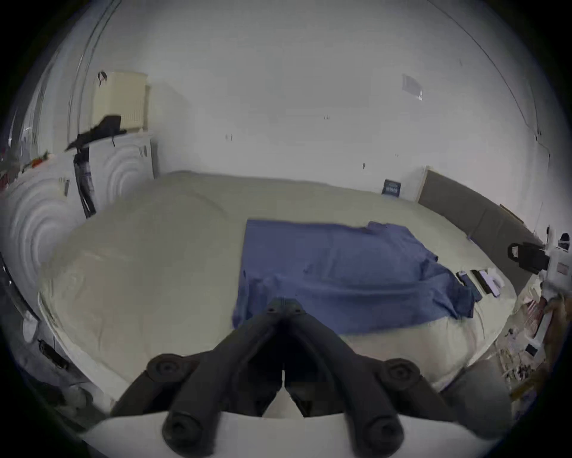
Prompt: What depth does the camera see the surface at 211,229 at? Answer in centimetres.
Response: 45.9 cm.

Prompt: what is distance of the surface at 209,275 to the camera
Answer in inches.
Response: 12.5 in.

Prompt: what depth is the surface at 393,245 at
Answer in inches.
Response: 19.2 in.

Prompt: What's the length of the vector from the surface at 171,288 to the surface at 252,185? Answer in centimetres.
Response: 71.9 cm.

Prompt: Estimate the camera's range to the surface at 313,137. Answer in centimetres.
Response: 101.2 cm.

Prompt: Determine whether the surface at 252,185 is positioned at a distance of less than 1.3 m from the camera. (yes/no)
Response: Yes.

